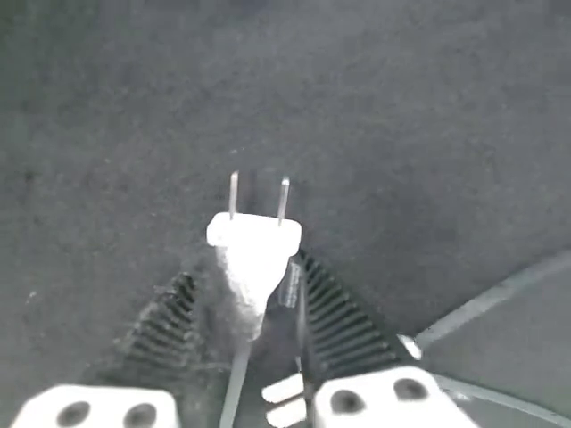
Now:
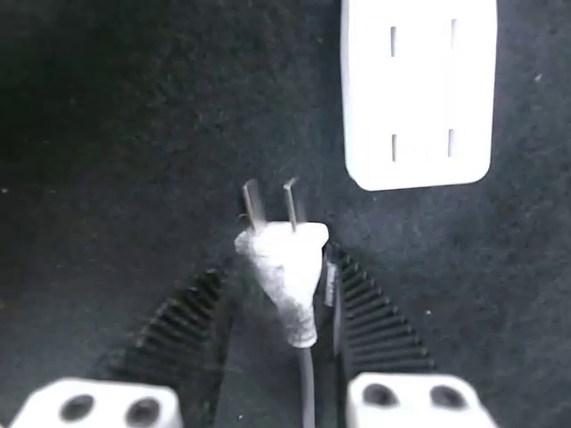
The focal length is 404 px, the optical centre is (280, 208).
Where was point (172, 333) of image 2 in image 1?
on the gripper
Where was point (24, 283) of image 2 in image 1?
out of view
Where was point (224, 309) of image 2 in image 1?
on the gripper
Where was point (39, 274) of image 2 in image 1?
out of view
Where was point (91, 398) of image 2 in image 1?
on the gripper
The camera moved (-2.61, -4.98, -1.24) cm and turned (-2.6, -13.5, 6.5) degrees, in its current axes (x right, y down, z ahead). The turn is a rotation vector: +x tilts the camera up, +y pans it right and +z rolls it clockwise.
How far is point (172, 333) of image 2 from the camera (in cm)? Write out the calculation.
Match in image 1: it moves with the camera, so can't triangulate
Depth by eye ≈ 9.2 cm
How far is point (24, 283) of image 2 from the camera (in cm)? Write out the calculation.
Match in image 1: out of view, so can't triangulate
Depth by eye ≈ 12.4 cm
